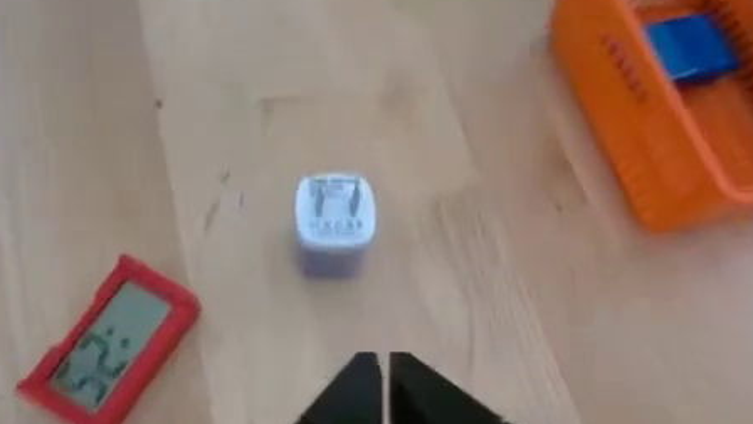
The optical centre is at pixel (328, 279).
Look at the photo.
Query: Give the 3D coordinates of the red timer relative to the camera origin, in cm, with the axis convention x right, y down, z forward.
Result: -8.5, 3.1, 19.3
